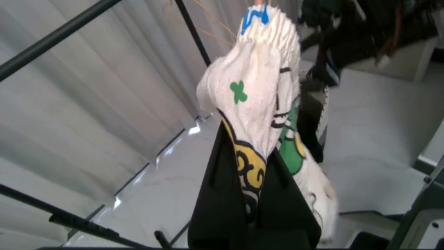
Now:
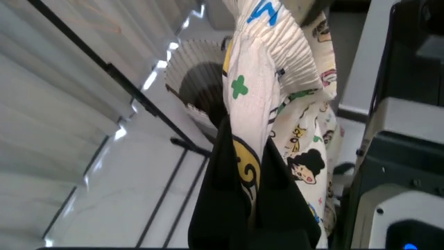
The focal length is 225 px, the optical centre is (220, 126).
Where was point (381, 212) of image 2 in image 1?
[436, 227]
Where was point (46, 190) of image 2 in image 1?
[129, 158]
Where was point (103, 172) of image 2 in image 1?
[172, 158]
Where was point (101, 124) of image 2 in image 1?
[183, 118]
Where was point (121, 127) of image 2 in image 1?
[197, 125]
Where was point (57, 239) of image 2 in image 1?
[124, 199]
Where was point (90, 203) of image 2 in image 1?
[156, 180]
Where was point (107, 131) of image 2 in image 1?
[185, 125]
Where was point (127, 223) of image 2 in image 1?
[180, 207]
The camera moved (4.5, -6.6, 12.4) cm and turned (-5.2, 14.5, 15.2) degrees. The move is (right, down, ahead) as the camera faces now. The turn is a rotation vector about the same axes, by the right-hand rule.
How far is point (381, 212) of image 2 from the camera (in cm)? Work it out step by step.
In image 1: (436, 227)
Lens distortion: small
With the camera's turn undone = (436, 227) rotated by (5.2, -14.5, -15.2) degrees = (355, 147)
Parallax in y = 147 - 212 = -65 px
Pixels from centre = 147 - 126 = 21 px
Depth = (focal length · move down - pixels from centre · move ahead) / parallax = (225 · (-6.6) - 21 · 12.4) / (-65) = (-1485 - 260.4) / (-65) = -1745.4 / (-65) = 26.9 cm
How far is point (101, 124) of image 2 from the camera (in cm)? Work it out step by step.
In image 1: (183, 118)
Lens distortion: small
With the camera's turn undone = (183, 118) rotated by (5.2, -14.5, -15.2) degrees = (117, 115)
Parallax in x = 117 - 101 = 16 px
Pixels from centre = 117 - 220 = -103 px
Depth = (focal length · move right - pixels from centre · move ahead) / parallax = (225 · 4.5 - (-103) · 12.4) / 16 = (1012.5 - (-1277.2)) / 16 = 2289.7 / 16 = 143.1 cm
